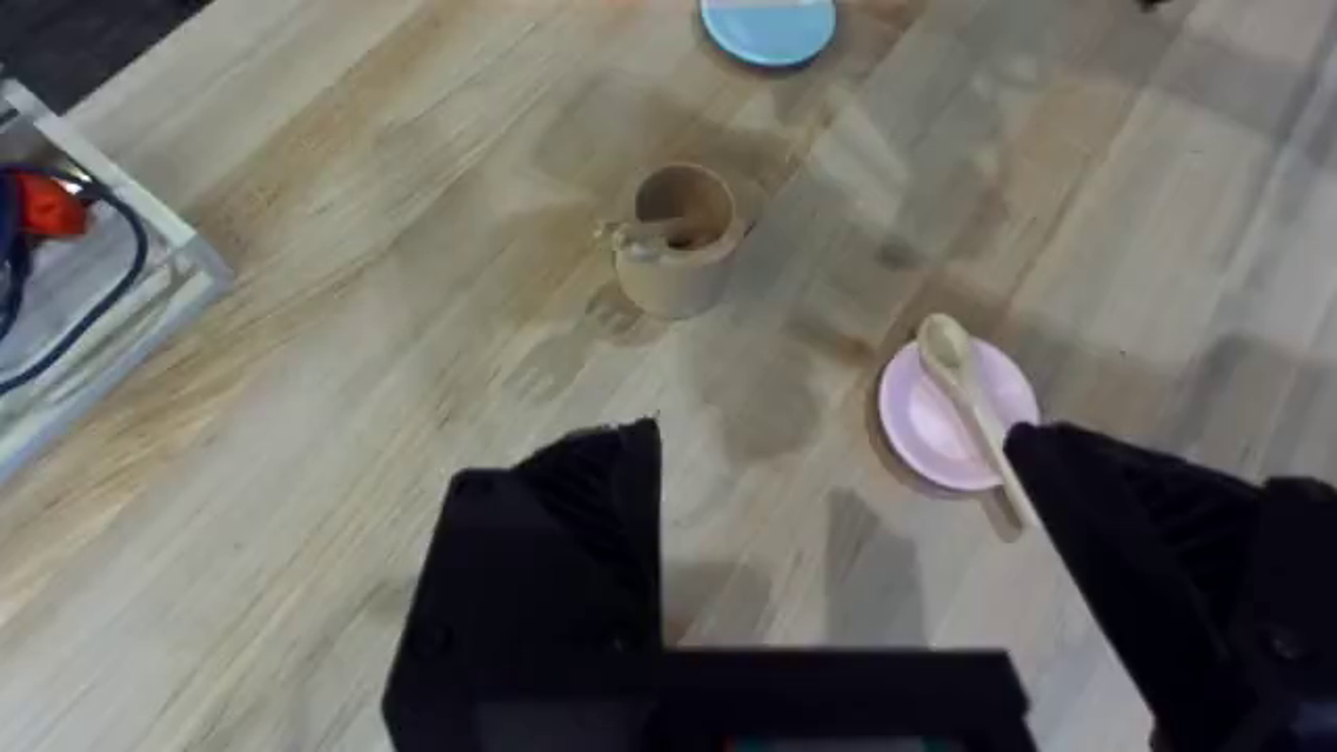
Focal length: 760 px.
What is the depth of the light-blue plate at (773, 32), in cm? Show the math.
Physical size ≈ 7.1 cm
Edge pixels: (711, 33), (832, 33)
Size in the image = 832 - 711 = 121 px
Depth = focal length * physical size / size in the image = 760 * 7.1 / 121 = 44.6 cm
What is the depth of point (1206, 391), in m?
0.398
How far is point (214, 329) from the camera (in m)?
0.360
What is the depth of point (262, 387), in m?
0.353
